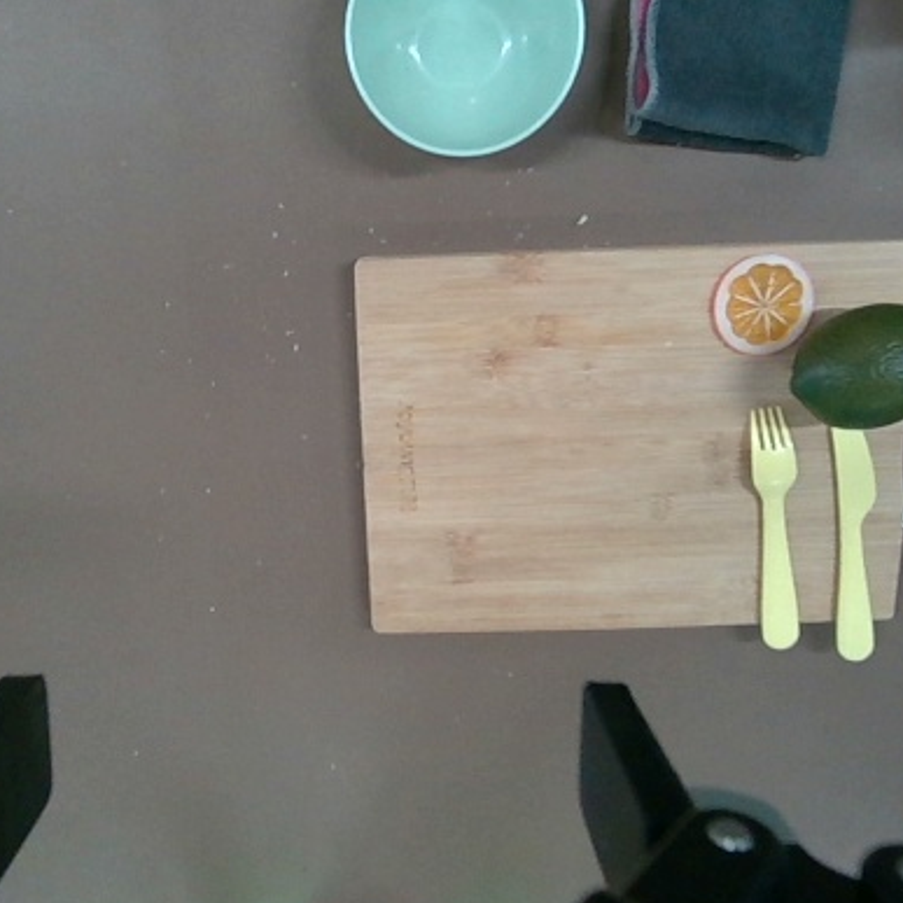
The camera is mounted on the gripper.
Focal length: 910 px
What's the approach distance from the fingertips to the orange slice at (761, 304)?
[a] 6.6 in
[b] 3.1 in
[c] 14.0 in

c

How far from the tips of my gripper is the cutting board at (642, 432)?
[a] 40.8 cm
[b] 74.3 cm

a

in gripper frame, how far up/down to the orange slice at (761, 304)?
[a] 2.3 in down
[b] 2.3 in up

b

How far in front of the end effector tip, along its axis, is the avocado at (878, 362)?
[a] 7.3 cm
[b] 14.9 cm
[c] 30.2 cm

c

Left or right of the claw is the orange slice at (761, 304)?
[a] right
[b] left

a

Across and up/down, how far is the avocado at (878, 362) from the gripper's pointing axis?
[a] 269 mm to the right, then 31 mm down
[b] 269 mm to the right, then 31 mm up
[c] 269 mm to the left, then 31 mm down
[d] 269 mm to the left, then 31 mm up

b

